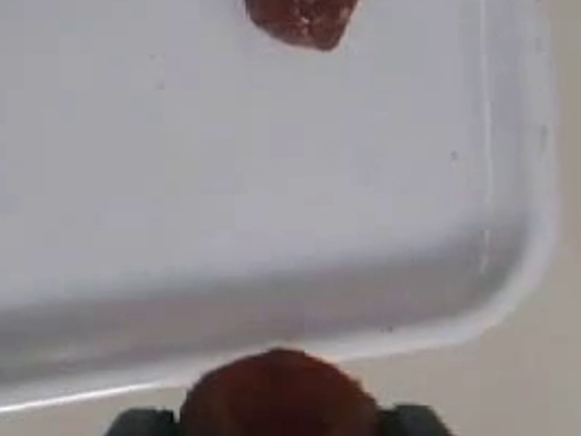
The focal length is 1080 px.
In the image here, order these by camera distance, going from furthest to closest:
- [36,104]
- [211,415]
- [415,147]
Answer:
[415,147], [36,104], [211,415]

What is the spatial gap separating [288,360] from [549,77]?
6.11 inches

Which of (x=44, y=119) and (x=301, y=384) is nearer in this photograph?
(x=301, y=384)

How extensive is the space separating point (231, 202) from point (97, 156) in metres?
0.03

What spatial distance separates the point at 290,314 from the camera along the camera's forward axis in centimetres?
24.9

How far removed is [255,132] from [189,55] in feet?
0.07

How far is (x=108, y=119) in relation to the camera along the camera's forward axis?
232 mm

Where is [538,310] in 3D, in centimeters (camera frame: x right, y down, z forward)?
(6.0, 2.2, 26.5)

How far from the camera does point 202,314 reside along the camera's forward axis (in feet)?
0.80

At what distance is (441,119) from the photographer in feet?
0.82

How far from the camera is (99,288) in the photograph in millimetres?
239

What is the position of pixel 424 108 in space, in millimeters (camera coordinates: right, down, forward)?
(31, -25, 248)

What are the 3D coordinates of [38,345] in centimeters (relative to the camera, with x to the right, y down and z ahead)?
(-5.5, 2.8, 23.7)

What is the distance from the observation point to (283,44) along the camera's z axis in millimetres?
238

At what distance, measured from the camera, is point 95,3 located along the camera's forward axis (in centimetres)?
22.7

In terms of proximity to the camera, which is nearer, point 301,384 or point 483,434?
point 301,384

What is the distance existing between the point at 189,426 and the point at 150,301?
0.13m

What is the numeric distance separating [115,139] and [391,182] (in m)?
0.06

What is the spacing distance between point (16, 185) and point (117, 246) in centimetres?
2.6

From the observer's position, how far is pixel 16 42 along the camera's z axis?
225mm

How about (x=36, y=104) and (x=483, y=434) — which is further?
(x=483, y=434)

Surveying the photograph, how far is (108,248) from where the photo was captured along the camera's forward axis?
9.35 inches

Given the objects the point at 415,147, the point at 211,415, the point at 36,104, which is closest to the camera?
the point at 211,415
